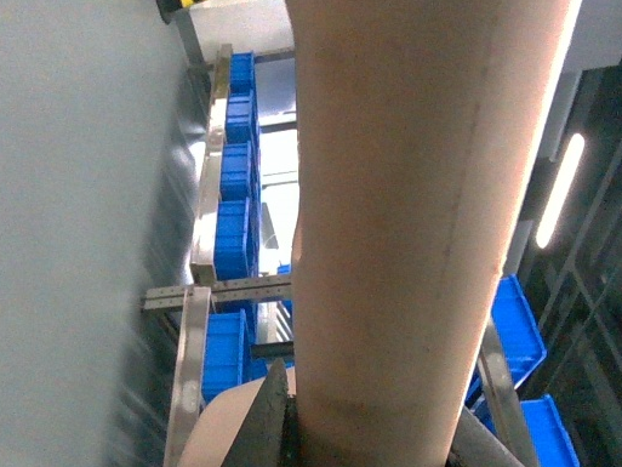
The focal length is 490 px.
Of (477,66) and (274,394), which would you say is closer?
(477,66)

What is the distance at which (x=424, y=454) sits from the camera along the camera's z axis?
0.07 meters

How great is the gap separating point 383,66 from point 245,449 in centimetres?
5.5

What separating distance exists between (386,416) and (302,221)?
0.03m

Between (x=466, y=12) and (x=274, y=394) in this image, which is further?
(x=274, y=394)

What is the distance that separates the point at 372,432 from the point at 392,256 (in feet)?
0.09

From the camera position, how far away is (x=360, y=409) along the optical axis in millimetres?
67

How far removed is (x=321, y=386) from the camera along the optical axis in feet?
0.23

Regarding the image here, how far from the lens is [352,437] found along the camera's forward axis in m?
0.07

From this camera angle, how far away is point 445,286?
0.06 m

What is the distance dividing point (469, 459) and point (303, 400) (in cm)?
2.5

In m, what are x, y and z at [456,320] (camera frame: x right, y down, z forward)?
(0.019, 0.011, 0.064)

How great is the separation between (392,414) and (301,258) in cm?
2.5

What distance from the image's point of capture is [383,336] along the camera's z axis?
0.207 ft

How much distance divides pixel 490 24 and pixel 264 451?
0.199 feet

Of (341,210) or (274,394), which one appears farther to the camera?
(274,394)

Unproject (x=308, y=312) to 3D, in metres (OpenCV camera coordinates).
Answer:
(0.000, 0.011, 0.065)

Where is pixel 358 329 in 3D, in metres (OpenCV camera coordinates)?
(0.006, 0.013, 0.063)

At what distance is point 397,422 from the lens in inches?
2.64

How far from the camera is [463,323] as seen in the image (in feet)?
0.21

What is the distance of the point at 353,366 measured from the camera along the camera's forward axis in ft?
0.21
